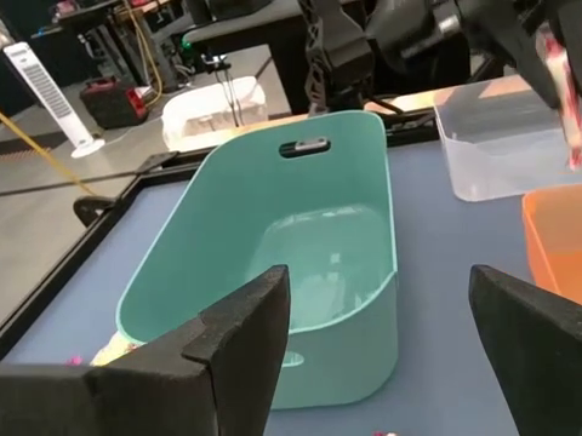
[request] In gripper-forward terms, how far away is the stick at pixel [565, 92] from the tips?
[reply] roughly 0.154m
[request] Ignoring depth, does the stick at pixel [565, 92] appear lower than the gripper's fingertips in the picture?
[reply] no
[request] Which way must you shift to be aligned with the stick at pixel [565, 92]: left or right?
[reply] right
